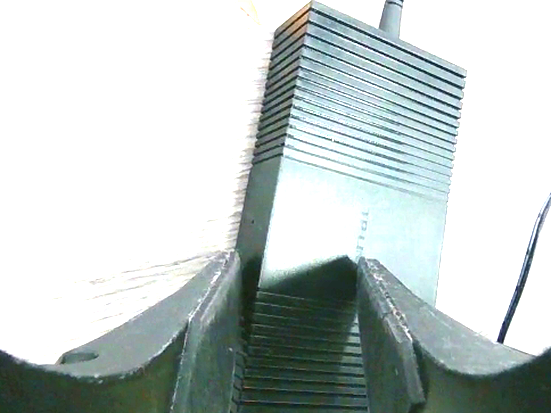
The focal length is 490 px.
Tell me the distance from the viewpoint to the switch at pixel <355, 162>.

5.8 inches.

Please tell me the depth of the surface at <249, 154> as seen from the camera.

6.5 inches.

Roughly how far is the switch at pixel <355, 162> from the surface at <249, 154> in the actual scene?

1.5 inches.

